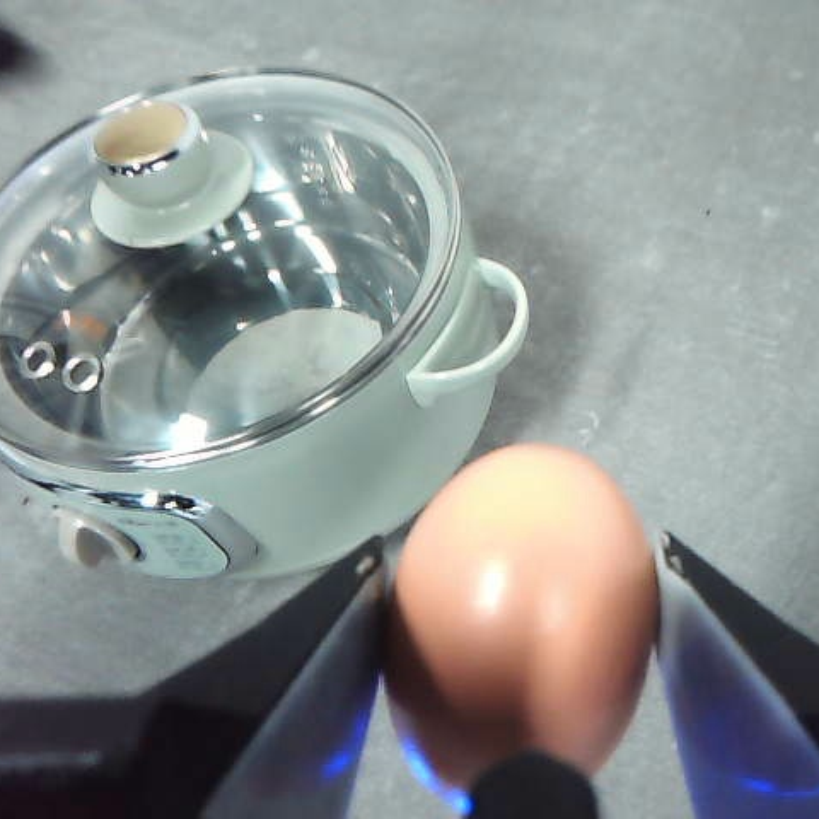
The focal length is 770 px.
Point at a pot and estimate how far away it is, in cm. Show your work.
Position in the image: (328, 470)
Opposite edges: (2, 462), (459, 196)
Apparent size = sqrt((459 - 2)**2 + (462 - 196)**2) = 529 px
Real size ~ 22.5 cm
Depth = focal length * real size / apparent size = 770 * 22.5 / 529 = 32.8 cm
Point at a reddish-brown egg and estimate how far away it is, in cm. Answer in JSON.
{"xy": [524, 604], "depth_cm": 10.1}
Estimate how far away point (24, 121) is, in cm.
64.1
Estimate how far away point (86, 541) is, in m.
0.327
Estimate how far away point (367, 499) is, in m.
0.356
